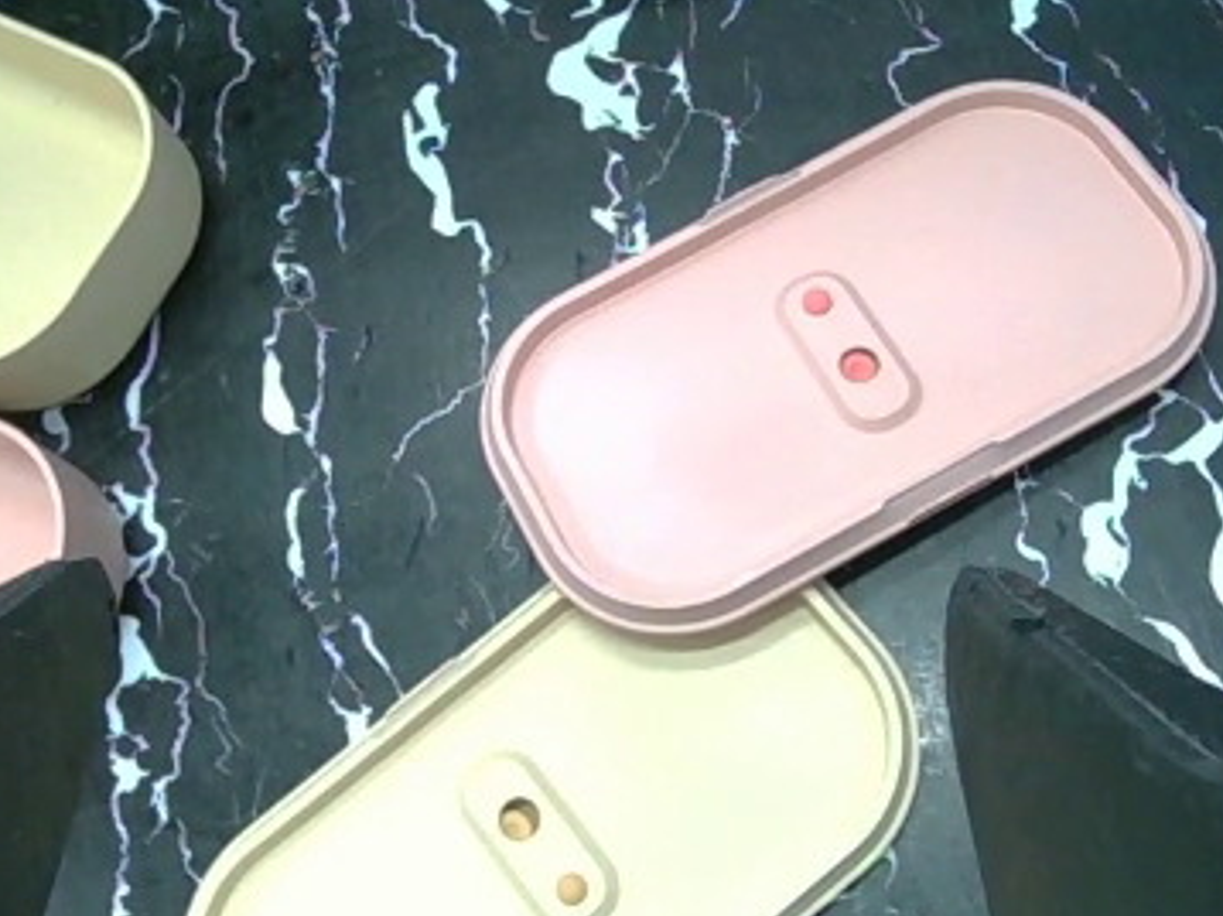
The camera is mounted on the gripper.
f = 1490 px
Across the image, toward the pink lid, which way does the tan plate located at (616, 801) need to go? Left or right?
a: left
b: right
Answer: b: right
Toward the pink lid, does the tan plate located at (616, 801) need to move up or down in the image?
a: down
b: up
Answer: b: up
